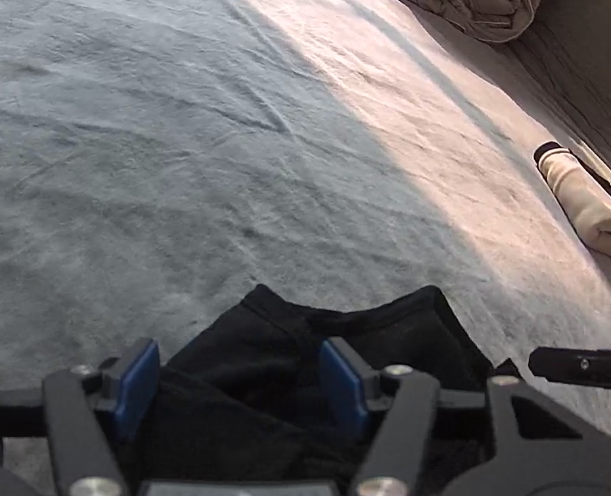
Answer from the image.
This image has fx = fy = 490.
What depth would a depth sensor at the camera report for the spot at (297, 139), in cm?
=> About 39cm.
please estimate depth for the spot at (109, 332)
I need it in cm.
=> About 20cm.
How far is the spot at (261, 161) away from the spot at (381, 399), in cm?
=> About 25cm.
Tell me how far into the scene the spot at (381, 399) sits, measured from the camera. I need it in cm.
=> About 11cm.
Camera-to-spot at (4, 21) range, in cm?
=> About 30cm.
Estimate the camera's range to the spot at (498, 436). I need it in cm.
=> About 8cm.
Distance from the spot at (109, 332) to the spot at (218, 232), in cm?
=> About 9cm.
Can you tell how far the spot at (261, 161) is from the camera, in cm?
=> About 34cm.
